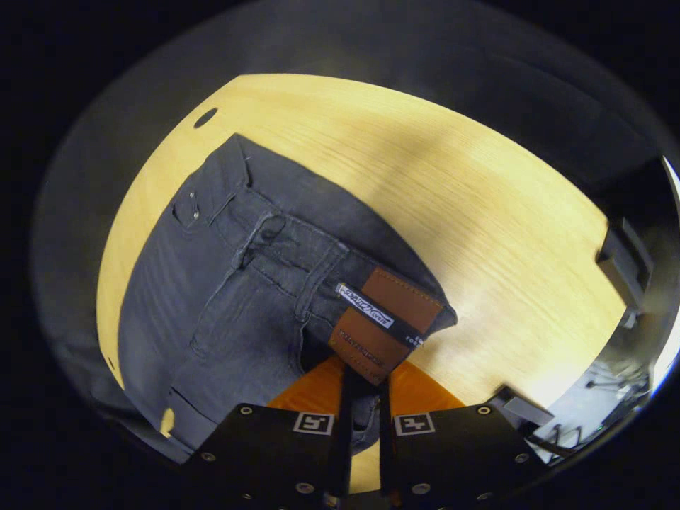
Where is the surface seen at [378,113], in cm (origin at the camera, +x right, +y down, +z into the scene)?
(3.1, -14.7, 16.7)

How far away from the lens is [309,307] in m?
0.143

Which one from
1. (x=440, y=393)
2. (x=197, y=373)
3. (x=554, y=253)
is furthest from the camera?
(x=197, y=373)

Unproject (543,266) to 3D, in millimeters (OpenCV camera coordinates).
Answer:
(139, 8, 109)

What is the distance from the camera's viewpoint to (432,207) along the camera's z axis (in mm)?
140

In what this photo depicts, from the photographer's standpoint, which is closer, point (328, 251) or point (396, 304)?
point (396, 304)

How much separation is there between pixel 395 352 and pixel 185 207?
262 mm

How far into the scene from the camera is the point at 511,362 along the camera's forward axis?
0.344 feet

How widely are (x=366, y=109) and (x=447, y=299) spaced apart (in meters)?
0.199

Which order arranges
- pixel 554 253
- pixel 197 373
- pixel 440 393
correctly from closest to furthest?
pixel 440 393 < pixel 554 253 < pixel 197 373

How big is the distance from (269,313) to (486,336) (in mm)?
149

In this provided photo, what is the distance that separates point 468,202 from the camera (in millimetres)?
132

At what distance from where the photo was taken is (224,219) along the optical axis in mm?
184

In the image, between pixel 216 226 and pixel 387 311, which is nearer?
pixel 387 311

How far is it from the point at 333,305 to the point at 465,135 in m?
0.180

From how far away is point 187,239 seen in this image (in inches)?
7.77

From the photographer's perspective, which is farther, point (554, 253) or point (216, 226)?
point (216, 226)

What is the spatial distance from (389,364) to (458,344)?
0.180 feet

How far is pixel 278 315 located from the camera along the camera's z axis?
5.89 inches

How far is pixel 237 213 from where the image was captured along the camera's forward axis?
180 mm

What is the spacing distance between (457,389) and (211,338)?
0.201 meters

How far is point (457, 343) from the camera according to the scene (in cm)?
12.0

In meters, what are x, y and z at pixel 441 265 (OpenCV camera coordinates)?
(0.063, 0.008, 0.132)
